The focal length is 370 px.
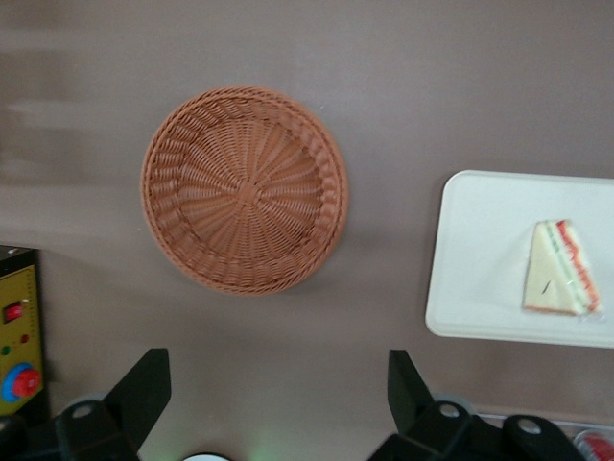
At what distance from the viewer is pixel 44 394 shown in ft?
2.176

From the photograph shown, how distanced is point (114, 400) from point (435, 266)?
0.539 metres

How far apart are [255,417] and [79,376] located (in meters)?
0.324

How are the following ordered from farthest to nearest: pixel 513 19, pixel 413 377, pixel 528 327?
pixel 528 327 > pixel 513 19 > pixel 413 377

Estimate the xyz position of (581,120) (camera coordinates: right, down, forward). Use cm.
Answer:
(39.1, -16.5, 53.1)

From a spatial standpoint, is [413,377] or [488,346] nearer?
[413,377]

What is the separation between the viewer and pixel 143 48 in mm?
534

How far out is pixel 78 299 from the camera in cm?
62.7

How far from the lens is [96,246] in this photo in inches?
23.80

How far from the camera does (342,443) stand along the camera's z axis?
0.669m

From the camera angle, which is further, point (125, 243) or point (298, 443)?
point (298, 443)

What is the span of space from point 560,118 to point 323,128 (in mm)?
346

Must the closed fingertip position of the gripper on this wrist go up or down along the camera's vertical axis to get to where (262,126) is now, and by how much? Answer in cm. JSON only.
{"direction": "up", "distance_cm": 20.9}

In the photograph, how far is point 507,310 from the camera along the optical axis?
23.51 inches

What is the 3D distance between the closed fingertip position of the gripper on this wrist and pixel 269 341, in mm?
487

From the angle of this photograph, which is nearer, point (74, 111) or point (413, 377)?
point (413, 377)

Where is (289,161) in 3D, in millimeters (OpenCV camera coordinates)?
(-30, -108, 545)

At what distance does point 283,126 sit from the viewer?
1.747ft

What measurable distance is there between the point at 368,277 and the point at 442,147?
22.7 centimetres

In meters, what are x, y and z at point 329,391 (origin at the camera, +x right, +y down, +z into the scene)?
(0.035, 0.271, 0.647)

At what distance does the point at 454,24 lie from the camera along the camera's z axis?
510 millimetres

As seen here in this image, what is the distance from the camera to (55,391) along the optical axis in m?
0.670

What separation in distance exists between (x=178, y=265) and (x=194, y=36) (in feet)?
1.078

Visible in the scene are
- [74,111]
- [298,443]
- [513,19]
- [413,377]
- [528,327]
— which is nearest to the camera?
[413,377]

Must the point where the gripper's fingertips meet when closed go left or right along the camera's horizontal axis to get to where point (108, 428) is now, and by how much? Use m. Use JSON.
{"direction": "left", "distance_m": 0.040}

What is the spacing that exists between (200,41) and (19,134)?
31.8 centimetres

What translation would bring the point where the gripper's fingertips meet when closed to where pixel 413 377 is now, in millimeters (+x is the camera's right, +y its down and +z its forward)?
(47, -5, -40)
